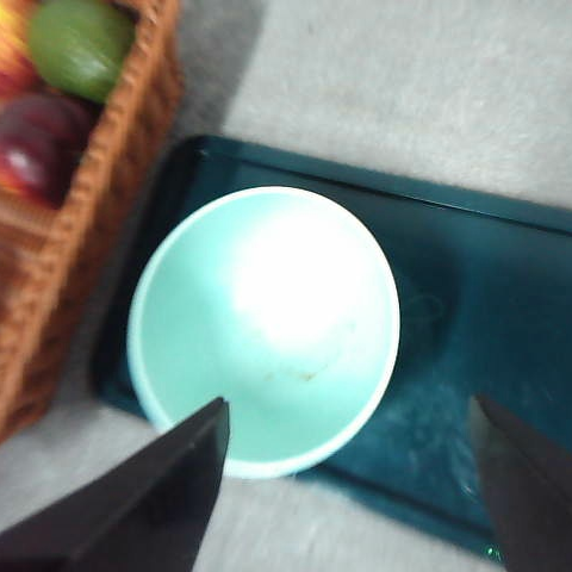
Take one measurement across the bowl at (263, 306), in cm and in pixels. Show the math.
Real span ≈ 12.1 cm
Edge pixels: (155, 253), (377, 404)
Span in the image = √((377 - 155)² + (404 - 253)²) = 268 px
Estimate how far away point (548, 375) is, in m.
0.249
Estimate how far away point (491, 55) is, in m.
0.289
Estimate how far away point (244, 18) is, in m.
0.332
